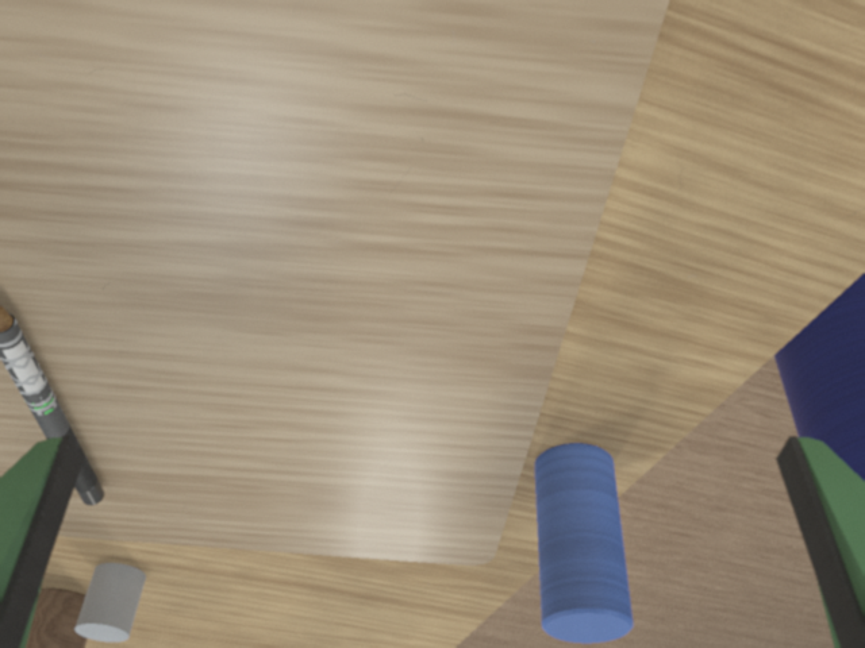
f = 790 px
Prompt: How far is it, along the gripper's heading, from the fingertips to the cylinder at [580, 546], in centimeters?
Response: 6.7 cm.

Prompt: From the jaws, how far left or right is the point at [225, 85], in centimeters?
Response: Left 5.1 cm.

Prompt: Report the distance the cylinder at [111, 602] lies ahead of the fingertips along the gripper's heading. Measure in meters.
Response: 0.105 m.

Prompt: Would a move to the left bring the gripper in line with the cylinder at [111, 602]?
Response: Yep.

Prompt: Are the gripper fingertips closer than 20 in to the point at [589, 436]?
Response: Yep.

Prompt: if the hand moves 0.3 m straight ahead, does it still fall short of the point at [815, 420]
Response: Nope.

